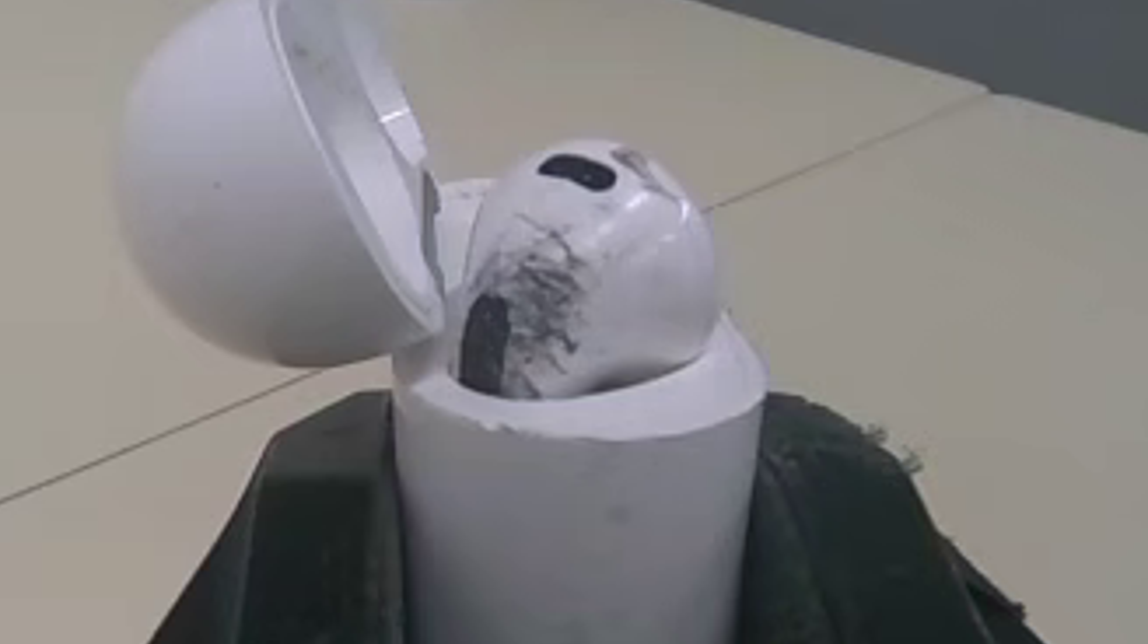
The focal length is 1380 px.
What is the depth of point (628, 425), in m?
0.07
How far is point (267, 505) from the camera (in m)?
0.07
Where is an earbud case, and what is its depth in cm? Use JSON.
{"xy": [565, 614], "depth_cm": 7.2}
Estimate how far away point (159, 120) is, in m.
0.07
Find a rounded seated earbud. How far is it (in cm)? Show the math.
Location: (579, 271)
Edges: (463, 271), (712, 271)
Size in pixels = 712 - 463 = 249 px
True size: about 1.3 cm
Depth = focal length * true size / size in pixels = 1380 * 1.3 / 249 = 7.2 cm
